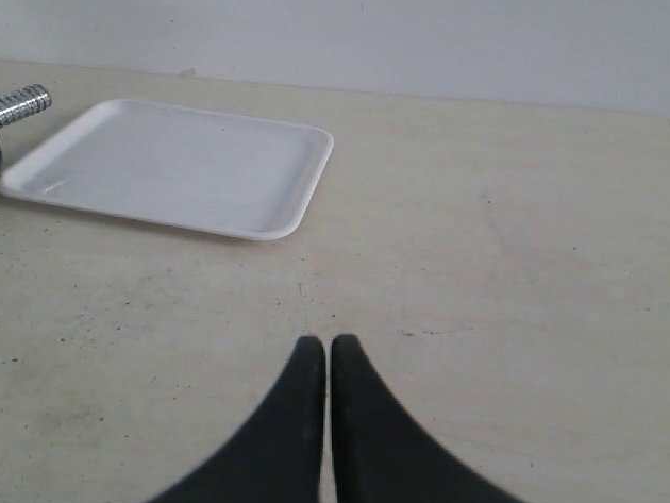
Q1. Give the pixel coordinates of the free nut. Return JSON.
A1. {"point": null}

